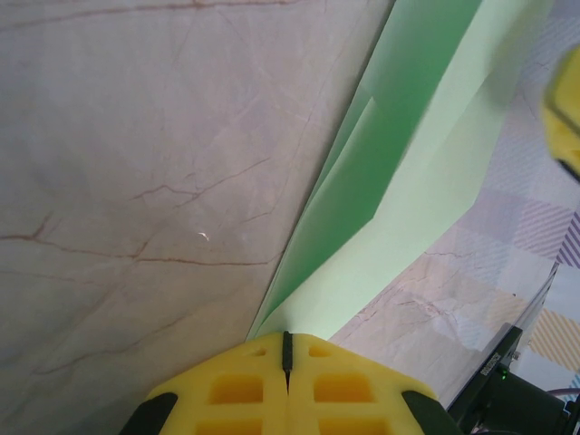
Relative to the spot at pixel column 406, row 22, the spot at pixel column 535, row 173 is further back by 6.2 in.
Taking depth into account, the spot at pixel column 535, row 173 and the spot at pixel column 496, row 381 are 9.0 in apart.
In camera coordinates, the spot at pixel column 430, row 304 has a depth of 6.8 in.
